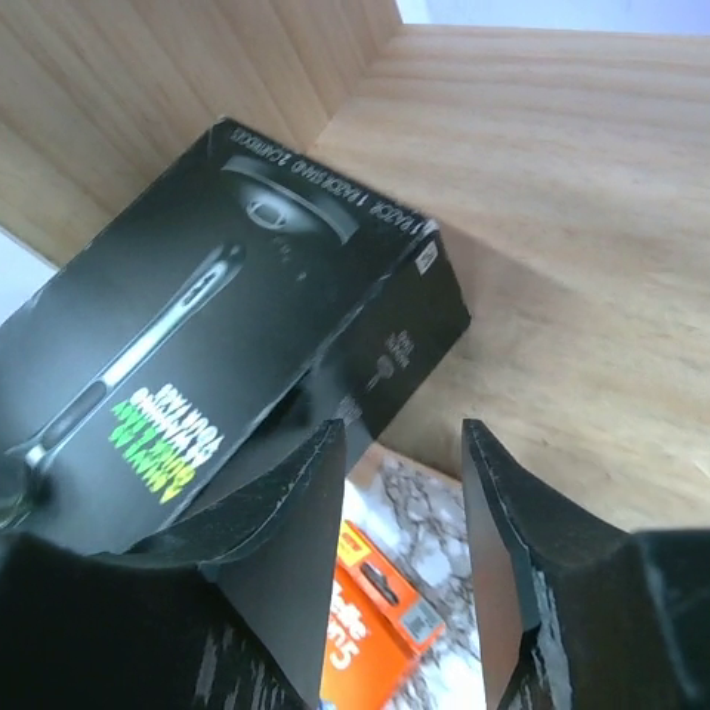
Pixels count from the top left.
Q1. L/R offset to the orange pack at (x=380, y=629) from the tips (mm)? Leave out the unit. Count right as positive.
A1. -20

Q2. How much approach distance remains between the fingertips and the orange pack at (x=380, y=629) (mm)? Leave out the unit.
A2. 17

